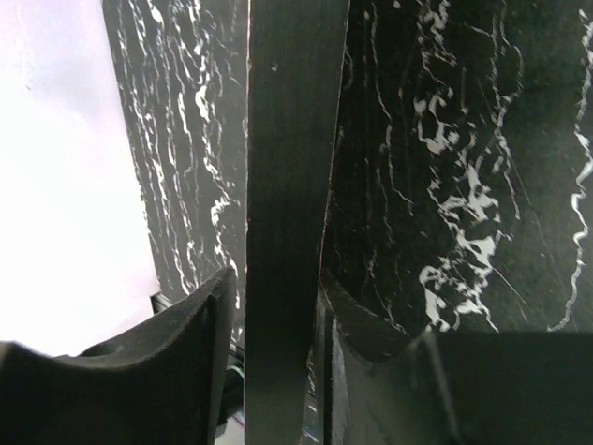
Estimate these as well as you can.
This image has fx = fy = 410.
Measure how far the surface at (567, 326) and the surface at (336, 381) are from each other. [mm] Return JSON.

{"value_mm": 258}

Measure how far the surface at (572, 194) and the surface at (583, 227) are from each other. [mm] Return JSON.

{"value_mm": 21}

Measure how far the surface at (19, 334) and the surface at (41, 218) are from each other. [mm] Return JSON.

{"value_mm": 199}

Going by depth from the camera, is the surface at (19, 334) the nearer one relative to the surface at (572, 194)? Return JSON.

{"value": false}

